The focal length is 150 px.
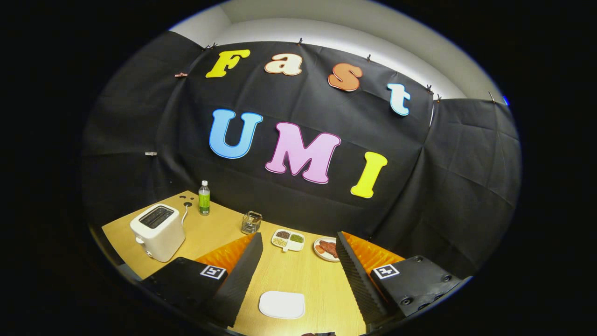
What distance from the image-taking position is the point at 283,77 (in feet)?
2.298

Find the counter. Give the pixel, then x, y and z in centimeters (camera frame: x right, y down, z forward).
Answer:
(298, 275), at (-1.4, 43.1, 44.7)

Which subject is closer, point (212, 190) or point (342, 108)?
point (342, 108)

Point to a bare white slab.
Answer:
(281, 304)

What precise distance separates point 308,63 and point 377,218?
1176 millimetres

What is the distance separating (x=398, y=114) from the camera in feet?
2.347

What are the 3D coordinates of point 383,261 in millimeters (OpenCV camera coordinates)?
(57, 70, 79)

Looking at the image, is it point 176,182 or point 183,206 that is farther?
point 176,182

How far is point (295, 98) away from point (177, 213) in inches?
32.14

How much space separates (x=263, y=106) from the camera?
737 millimetres

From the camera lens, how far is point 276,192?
32.19 inches

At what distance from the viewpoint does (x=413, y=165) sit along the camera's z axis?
0.779 metres

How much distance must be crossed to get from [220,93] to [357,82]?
82.8cm

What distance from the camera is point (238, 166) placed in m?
0.800

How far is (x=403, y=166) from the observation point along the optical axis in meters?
0.781

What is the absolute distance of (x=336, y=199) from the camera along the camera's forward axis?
822 mm

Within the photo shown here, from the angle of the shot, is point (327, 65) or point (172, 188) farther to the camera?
point (172, 188)

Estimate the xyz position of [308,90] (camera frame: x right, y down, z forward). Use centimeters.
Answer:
(3.5, -51.7, 71.3)

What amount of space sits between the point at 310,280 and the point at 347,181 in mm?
588
